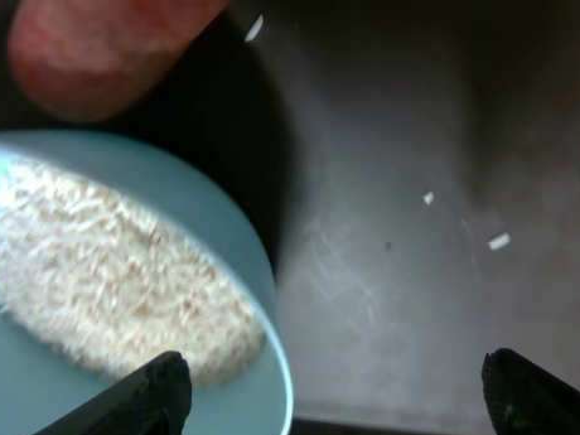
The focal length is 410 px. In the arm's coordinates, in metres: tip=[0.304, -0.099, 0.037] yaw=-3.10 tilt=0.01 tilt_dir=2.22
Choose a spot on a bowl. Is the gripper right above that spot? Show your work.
Bowl: pixel (6, 386)
Spot straight below the gripper: (330, 269)
Offset right in the picture ≈ -0.107 m
Offset up in the picture ≈ -0.036 m
Picture right, in the arm's axes = (cos(yaw), sin(yaw)) = (cos(-3.10), sin(-3.10)) = (-0.999, -0.042)
Picture up, in the arm's axes = (-sin(yaw), cos(yaw)) = (0.042, -0.999)
Move = offset right × picture right + offset up × picture up = -0.107 × (-0.999, -0.042) + (-0.036) × (0.042, -0.999) = (0.105, 0.040) m
New position = tip + move = (0.304, -0.099) + (0.105, 0.040) = (0.409, -0.059) m
Distance to move = √(0.105² + 0.040²) = 0.112 m
Lined up (within 0.02 m)? 0.112 ≥ 0.02, so no
